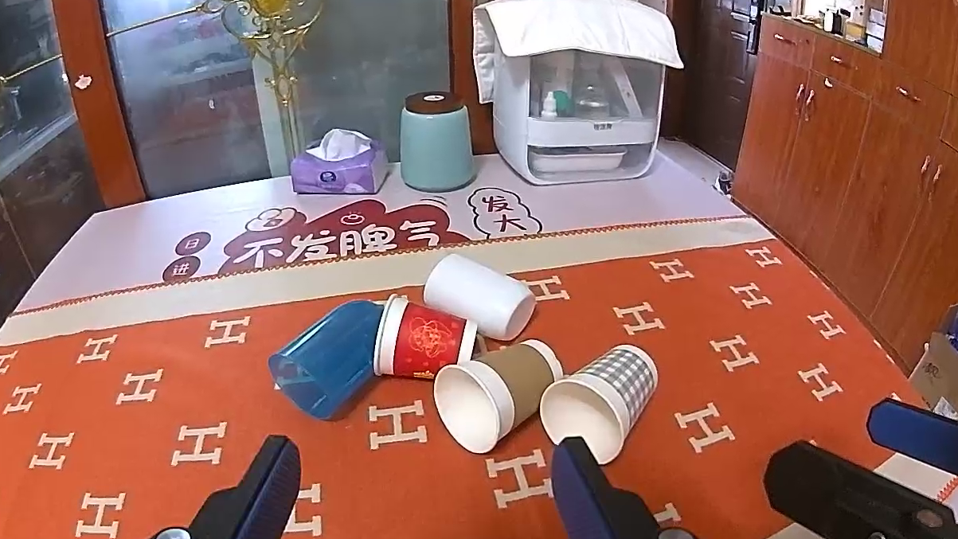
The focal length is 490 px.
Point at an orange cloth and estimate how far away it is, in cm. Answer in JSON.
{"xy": [718, 320], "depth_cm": 47.7}
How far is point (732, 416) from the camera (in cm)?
37.5
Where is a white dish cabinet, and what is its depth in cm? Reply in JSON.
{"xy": [572, 113], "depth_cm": 66.8}
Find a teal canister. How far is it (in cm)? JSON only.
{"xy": [436, 141], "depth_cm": 68.2}
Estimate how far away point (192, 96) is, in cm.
73.2
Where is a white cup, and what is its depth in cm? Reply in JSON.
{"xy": [479, 296], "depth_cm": 44.5}
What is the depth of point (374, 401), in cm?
41.4
